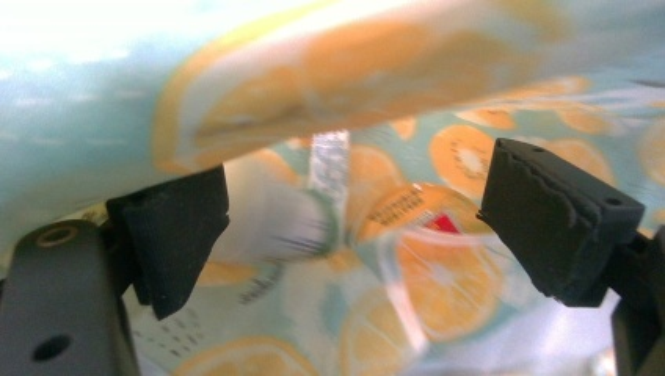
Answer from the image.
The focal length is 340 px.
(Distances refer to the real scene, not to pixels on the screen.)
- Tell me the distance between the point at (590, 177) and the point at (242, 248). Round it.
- around 14 centimetres
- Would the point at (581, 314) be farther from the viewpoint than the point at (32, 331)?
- yes
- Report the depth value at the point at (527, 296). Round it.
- around 16 centimetres
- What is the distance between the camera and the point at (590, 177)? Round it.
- around 8 centimetres
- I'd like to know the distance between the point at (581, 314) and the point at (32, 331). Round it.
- around 21 centimetres
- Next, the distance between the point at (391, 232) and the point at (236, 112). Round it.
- around 12 centimetres
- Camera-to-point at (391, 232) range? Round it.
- around 17 centimetres
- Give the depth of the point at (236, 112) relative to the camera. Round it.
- around 6 centimetres
